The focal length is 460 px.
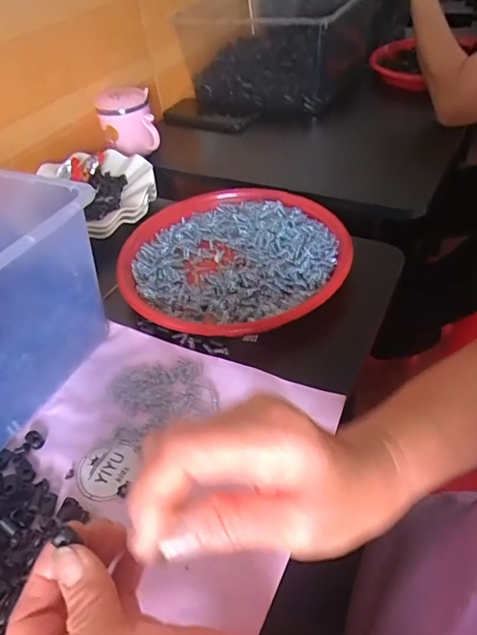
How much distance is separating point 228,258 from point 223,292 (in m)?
0.064

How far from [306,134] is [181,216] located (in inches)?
14.89

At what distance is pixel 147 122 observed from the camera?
0.664 meters

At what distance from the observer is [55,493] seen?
0.329 meters

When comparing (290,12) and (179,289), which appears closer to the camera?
(179,289)

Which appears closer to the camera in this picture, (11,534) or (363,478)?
(363,478)

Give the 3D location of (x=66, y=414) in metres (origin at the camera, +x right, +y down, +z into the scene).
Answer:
(-0.143, 0.081, 0.382)

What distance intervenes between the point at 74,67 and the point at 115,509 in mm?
639

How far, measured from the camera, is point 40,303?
34.0cm

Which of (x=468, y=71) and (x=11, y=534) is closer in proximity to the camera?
(x=11, y=534)

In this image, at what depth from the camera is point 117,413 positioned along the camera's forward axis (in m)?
0.378

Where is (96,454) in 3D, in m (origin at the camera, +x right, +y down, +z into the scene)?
(-0.109, 0.105, 0.351)

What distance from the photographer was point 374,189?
907 millimetres

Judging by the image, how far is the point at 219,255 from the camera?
514 mm

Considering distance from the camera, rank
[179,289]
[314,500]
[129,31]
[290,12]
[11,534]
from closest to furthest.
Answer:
[314,500] < [11,534] < [179,289] < [129,31] < [290,12]

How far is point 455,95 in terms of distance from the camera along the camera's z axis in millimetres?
639

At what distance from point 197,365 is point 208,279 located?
0.373 ft

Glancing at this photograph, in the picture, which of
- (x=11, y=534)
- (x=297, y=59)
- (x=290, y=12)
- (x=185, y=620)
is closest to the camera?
(x=185, y=620)

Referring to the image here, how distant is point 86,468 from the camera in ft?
1.126

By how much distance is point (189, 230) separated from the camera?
543 millimetres

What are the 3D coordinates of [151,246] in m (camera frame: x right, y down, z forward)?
(-0.099, -0.080, 0.521)

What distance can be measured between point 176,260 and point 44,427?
22.5 cm

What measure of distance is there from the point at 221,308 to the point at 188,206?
0.183 metres
